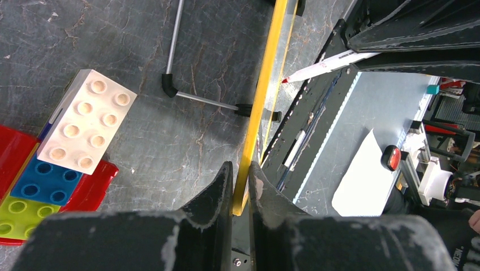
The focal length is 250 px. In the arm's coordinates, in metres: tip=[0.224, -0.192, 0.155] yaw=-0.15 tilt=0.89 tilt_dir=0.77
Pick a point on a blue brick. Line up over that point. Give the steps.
Blue brick: at (47, 183)
Where the gripper would land: (158, 130)
Error right in the picture ≈ -0.097 m
Error up in the picture ≈ -0.016 m
Picture right, in the arm's axes = (cos(yaw), sin(yaw)) = (cos(-0.15), sin(-0.15)) = (0.989, -0.149)
Picture up, in the arm's axes = (-sin(yaw), cos(yaw)) = (0.149, 0.989)
Move = error right × picture right + error up × picture up = -0.097 × (0.989, -0.149) + (-0.016) × (0.149, 0.989) = (-0.098, -0.001) m
Goal = tip + move = (0.224, -0.192) + (-0.098, -0.001) = (0.126, -0.193) m
Distance to move = √((-0.098)² + (-0.001)²) = 0.098 m
Lined up before the move (within 0.02 m)? 0.098 ≥ 0.02, so no
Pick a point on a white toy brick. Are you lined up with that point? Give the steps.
White toy brick: at (97, 101)
Where the gripper would land: (158, 130)
Error right in the picture ≈ -0.064 m
Error up in the picture ≈ 0.039 m
Picture right, in the arm's axes = (cos(yaw), sin(yaw)) = (cos(-0.15), sin(-0.15)) = (0.989, -0.149)
Picture up, in the arm's axes = (-sin(yaw), cos(yaw)) = (0.149, 0.989)
Move = error right × picture right + error up × picture up = -0.064 × (0.989, -0.149) + 0.039 × (0.149, 0.989) = (-0.057, 0.048) m
Goal = tip + move = (0.224, -0.192) + (-0.057, 0.048) = (0.167, -0.144) m
Distance to move = √((-0.057)² + 0.048²) = 0.075 m
Lined up (within 0.02 m)? 0.075 ≥ 0.02, so no
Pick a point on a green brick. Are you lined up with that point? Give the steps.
Green brick: at (24, 213)
Where the gripper would land: (158, 130)
Error right in the picture ≈ -0.113 m
Error up in the picture ≈ -0.036 m
Picture right, in the arm's axes = (cos(yaw), sin(yaw)) = (cos(-0.15), sin(-0.15)) = (0.989, -0.149)
Picture up, in the arm's axes = (-sin(yaw), cos(yaw)) = (0.149, 0.989)
Move = error right × picture right + error up × picture up = -0.113 × (0.989, -0.149) + (-0.036) × (0.149, 0.989) = (-0.117, -0.019) m
Goal = tip + move = (0.224, -0.192) + (-0.117, -0.019) = (0.107, -0.211) m
Distance to move = √((-0.117)² + (-0.019)²) = 0.119 m
Lined up (within 0.02 m)? 0.119 ≥ 0.02, so no
